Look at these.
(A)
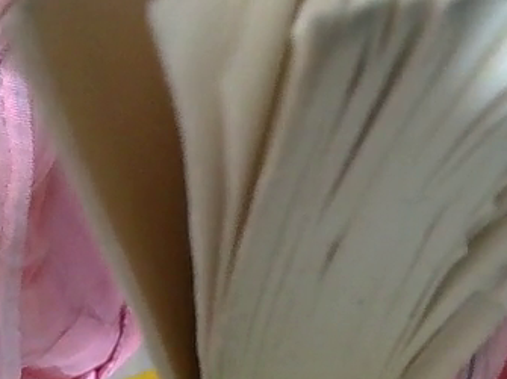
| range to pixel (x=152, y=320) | 6.1 cm |
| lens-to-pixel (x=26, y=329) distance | 23.6 cm |
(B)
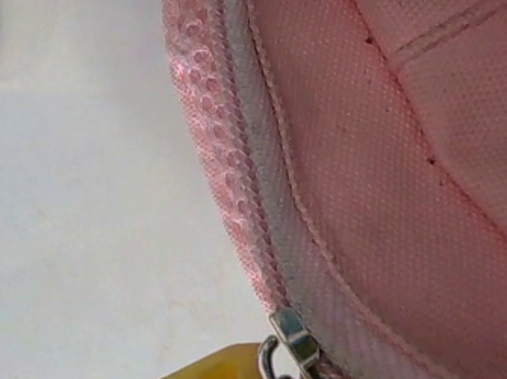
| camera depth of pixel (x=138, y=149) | 21.4 cm |
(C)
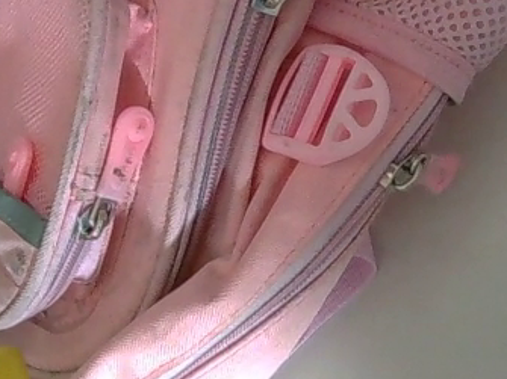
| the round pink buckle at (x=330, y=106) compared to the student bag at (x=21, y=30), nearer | The round pink buckle |
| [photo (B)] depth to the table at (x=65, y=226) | 24.8 cm |
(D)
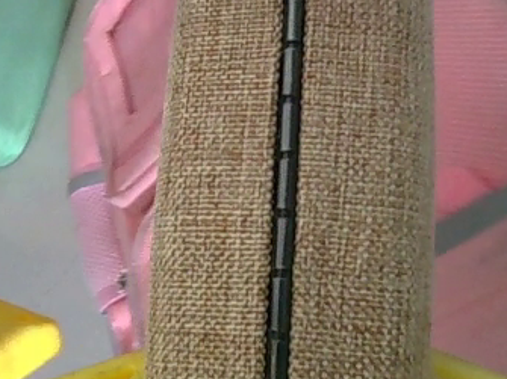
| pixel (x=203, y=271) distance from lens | 6.8 cm |
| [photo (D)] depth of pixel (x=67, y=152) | 51.1 cm |
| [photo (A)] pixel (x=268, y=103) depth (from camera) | 5.4 cm |
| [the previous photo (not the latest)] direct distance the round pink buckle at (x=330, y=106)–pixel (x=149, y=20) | 6.1 cm |
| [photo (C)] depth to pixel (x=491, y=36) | 15.2 cm |
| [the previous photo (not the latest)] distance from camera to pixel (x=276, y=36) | 16.6 cm |
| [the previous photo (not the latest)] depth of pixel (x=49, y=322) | 22.6 cm |
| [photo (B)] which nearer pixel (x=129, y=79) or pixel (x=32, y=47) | Pixel (x=129, y=79) |
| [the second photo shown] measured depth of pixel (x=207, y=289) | 20.0 cm |
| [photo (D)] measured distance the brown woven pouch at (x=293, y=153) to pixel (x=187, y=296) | 2.0 cm |
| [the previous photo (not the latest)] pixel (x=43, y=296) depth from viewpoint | 20.2 cm |
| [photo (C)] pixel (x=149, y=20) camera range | 17.8 cm |
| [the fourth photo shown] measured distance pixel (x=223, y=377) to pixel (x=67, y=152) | 47.5 cm |
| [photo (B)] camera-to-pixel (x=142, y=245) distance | 21.9 cm |
